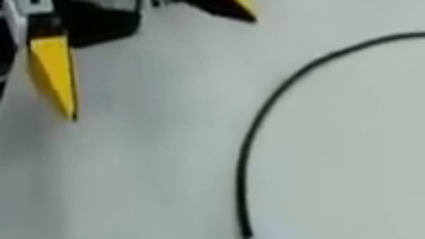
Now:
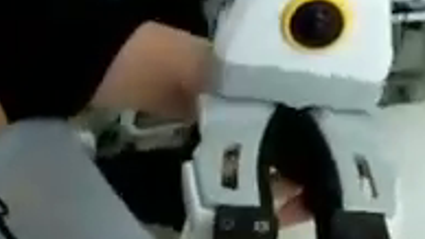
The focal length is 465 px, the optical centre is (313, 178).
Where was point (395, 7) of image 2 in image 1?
out of view
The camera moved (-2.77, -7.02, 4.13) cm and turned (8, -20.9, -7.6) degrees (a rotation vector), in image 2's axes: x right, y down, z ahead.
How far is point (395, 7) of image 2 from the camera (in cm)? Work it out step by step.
In image 1: out of view, so can't triangulate
Depth: about 56.6 cm
